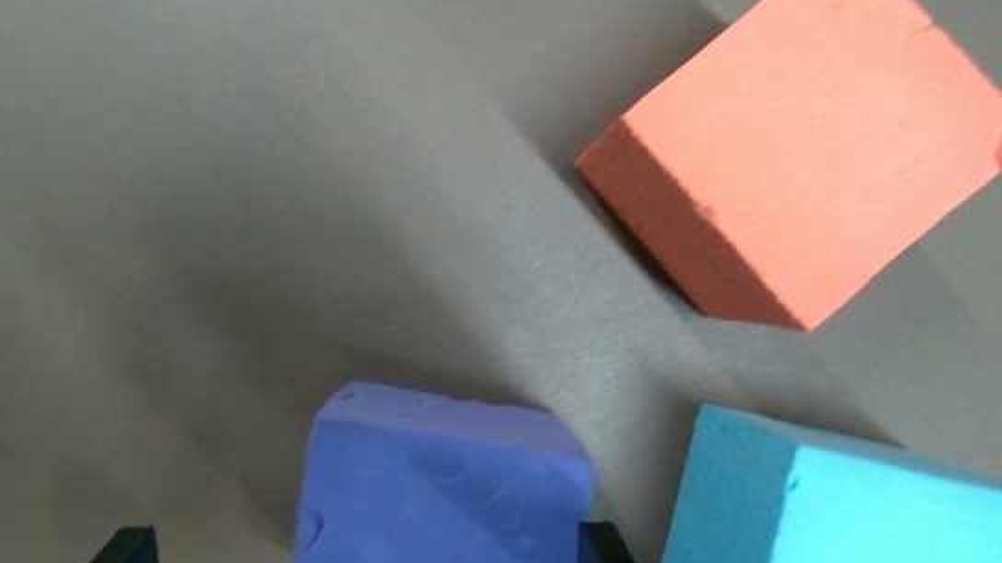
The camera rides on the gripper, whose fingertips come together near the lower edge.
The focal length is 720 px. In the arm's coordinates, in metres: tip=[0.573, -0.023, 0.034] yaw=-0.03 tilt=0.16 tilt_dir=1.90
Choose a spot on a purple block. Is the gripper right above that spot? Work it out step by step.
Purple block: at (441, 541)
Going straight down, the gripper lands at: (370, 536)
Error right in the image ≈ 0.017 m
Error up in the image ≈ 0.005 m
Image right, in the arm's axes = (cos(yaw), sin(yaw)) = (cos(-0.03), sin(-0.03)) = (1.000, -0.030)
Image up, in the arm's axes = (-sin(yaw), cos(yaw)) = (0.030, 1.000)
Move = error right × image right + error up × image up = 0.017 × (1.000, -0.030) + 0.005 × (0.030, 1.000) = (0.017, 0.004) m
Goal = tip + move = (0.573, -0.023) + (0.017, 0.004) = (0.590, -0.019) m
Length of the move = √(0.017² + 0.004²) = 0.017 m
Lined up (within 0.02 m)? 0.017 < 0.02, so yes
